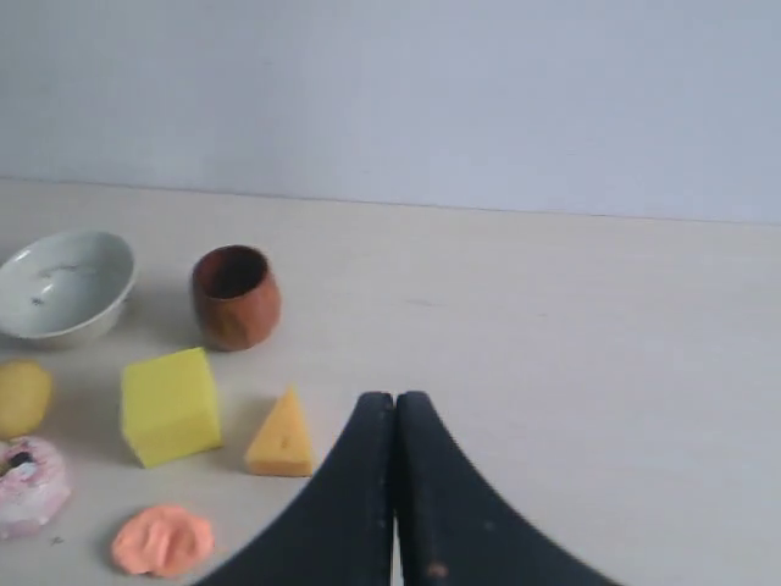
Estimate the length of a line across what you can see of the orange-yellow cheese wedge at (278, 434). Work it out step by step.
Real size ≈ 5.8 cm
Edge pixels: (278, 398), (278, 475)
Apparent size = 475 - 398 = 77 px
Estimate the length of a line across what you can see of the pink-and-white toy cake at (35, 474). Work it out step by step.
Real size ≈ 6.7 cm
Edge pixels: (35, 437), (35, 531)
Apparent size = 531 - 437 = 94 px
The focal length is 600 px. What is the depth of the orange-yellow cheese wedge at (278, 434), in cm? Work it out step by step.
Depth = focal length * real size / apparent size = 600 * 5.8 / 77 = 45.2 cm
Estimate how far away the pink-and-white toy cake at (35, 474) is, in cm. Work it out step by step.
Depth = focal length * real size / apparent size = 600 * 6.7 / 94 = 42.8 cm
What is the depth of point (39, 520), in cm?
44.1
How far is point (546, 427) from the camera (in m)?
0.505
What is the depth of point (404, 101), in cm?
59.3
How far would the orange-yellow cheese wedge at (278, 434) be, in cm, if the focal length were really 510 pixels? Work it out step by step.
Depth = focal length * real size / apparent size = 510 * 5.8 / 77 = 38.4 cm
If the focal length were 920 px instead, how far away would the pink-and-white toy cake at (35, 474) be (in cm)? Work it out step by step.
Depth = focal length * real size / apparent size = 920 * 6.7 / 94 = 65.6 cm
